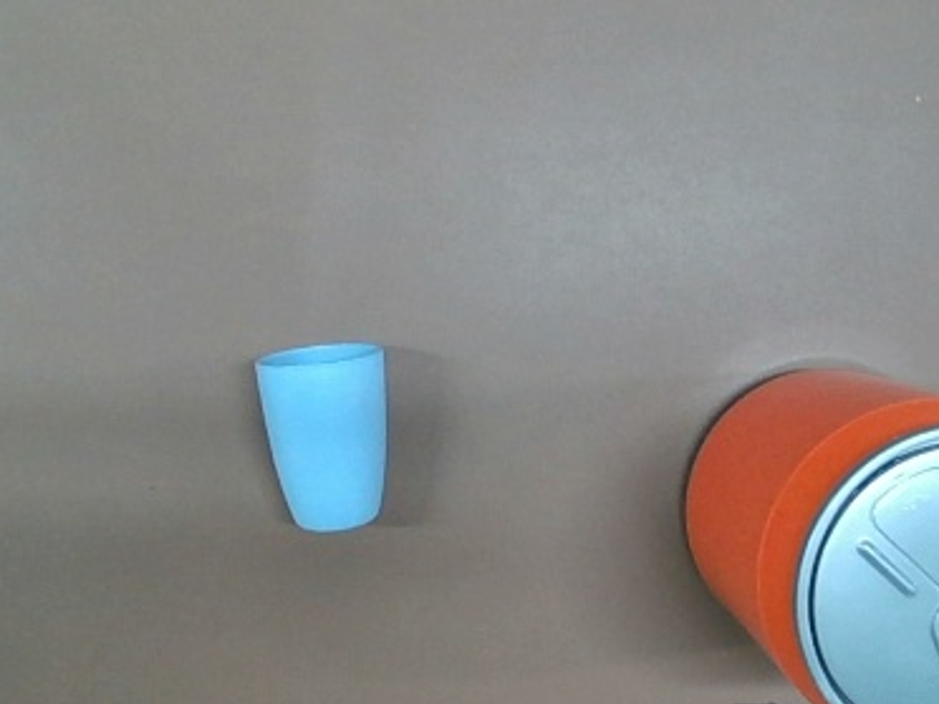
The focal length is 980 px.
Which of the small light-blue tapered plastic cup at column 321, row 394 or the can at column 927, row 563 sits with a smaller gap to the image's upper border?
The small light-blue tapered plastic cup.
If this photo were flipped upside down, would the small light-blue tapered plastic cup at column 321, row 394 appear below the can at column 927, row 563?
Yes.
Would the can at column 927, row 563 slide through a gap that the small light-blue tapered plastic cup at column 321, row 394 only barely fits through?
No.
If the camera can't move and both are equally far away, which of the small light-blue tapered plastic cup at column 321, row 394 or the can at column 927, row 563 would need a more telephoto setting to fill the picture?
The small light-blue tapered plastic cup.
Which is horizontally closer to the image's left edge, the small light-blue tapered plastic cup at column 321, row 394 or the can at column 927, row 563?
The small light-blue tapered plastic cup.
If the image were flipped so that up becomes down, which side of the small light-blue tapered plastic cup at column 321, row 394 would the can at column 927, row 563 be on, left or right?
Right.
